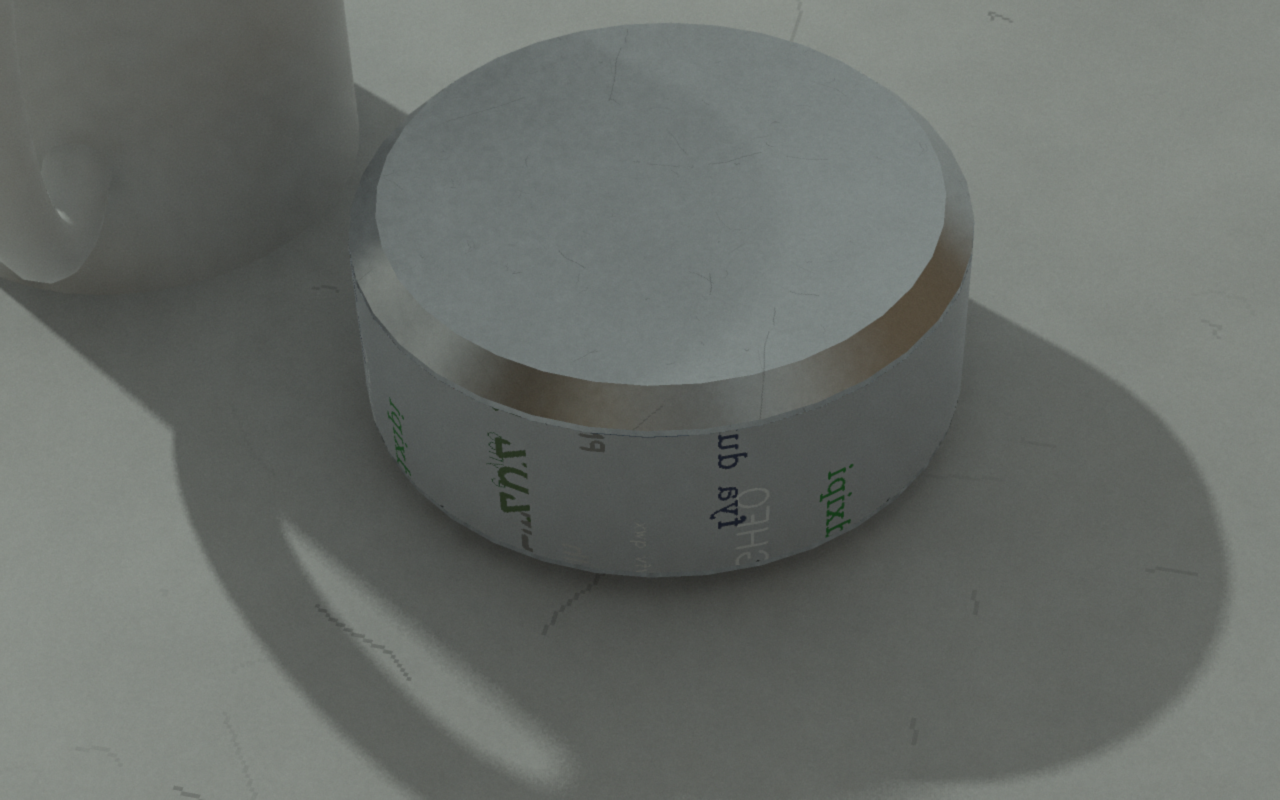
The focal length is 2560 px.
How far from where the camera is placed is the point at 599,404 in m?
0.32

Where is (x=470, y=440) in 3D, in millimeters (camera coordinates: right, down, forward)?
(-22, 5, 330)

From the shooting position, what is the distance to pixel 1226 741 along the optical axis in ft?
1.05

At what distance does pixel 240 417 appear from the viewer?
366 millimetres

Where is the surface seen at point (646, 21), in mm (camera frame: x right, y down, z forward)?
(1, -64, 434)

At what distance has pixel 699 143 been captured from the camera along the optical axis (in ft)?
1.16

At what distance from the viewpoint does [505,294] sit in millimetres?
331

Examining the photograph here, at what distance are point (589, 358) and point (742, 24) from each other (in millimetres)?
127

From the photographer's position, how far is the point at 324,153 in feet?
1.29

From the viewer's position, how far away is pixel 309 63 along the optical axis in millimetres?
381

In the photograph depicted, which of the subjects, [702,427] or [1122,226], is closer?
[702,427]

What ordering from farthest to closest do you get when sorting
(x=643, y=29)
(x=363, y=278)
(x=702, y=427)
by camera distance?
(x=643, y=29)
(x=363, y=278)
(x=702, y=427)

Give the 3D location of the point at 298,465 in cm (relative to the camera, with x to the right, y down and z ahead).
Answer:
(-4.8, 0.9, 35.9)

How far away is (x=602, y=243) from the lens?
0.34 m

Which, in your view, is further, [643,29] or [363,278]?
[643,29]

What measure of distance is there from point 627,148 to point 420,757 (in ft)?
0.29

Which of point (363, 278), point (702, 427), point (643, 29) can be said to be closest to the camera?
point (702, 427)

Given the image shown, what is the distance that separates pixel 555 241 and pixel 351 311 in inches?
2.15

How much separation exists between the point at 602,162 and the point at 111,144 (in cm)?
7.3

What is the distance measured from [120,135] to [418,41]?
78 mm

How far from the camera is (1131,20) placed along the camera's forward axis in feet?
1.41

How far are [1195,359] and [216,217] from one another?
5.73 inches
